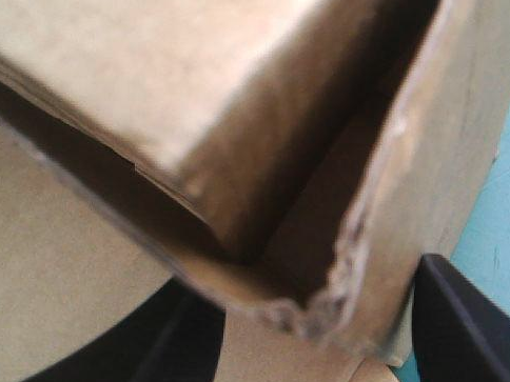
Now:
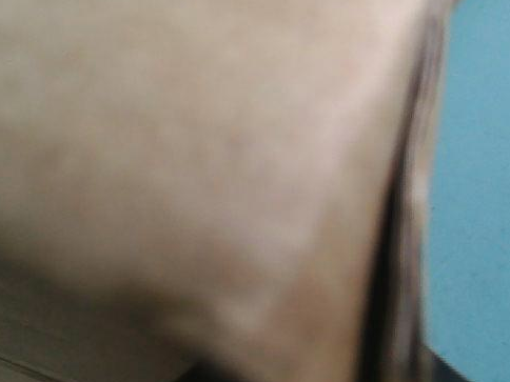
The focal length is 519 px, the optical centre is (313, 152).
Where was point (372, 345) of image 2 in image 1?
on the gripper
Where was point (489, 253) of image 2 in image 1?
out of view
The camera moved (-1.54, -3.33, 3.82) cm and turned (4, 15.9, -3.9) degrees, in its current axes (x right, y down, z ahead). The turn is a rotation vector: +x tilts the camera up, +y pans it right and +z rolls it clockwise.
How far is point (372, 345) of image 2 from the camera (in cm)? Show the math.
In image 1: it moves with the camera, so can't triangulate
Depth by eye ≈ 8.0 cm
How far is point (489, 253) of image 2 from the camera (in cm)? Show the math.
In image 1: out of view, so can't triangulate
Depth by eye ≈ 22.1 cm
